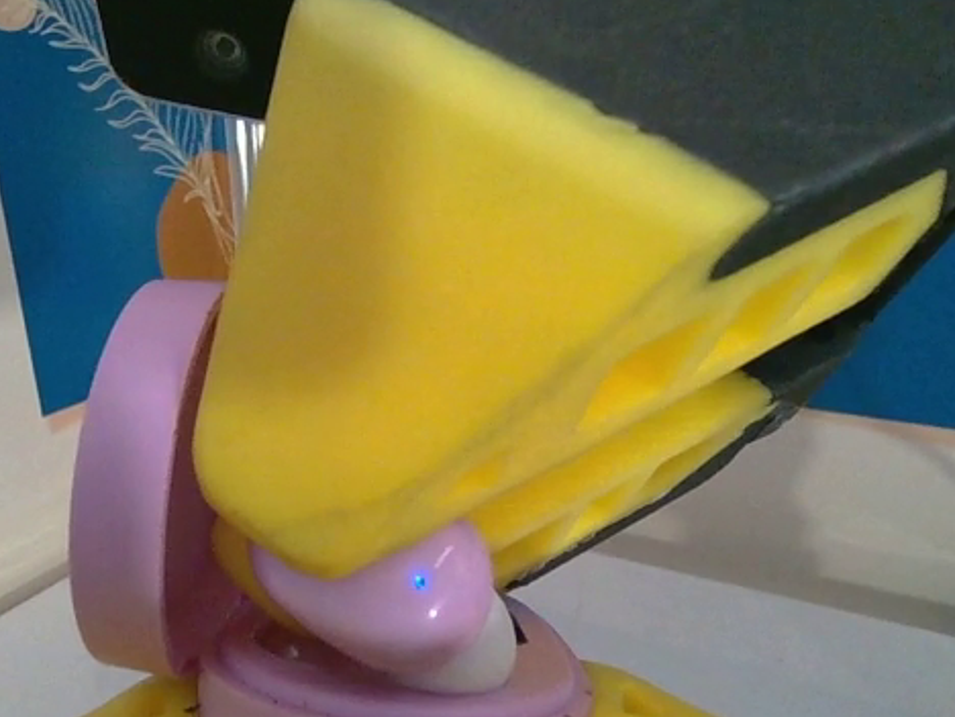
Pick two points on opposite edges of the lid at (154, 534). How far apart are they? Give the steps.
True size ≈ 3.3 cm
Edges: (132, 299), (168, 675)
Size in pixels = √((168 - 132)² + (675 - 299)²) = 378 px
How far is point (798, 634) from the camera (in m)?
0.557
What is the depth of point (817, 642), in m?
0.547
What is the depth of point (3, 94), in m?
0.574
